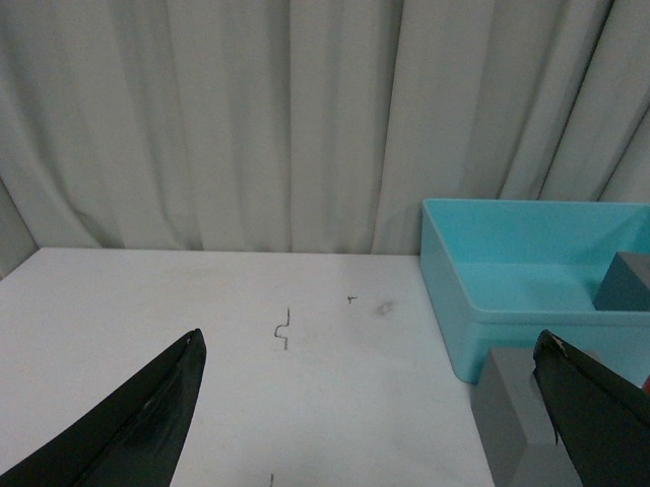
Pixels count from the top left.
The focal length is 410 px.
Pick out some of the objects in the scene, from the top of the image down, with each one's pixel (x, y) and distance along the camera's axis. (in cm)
1. white curtain: [222, 125], 48.7 cm
2. gray box: [626, 284], 45.1 cm

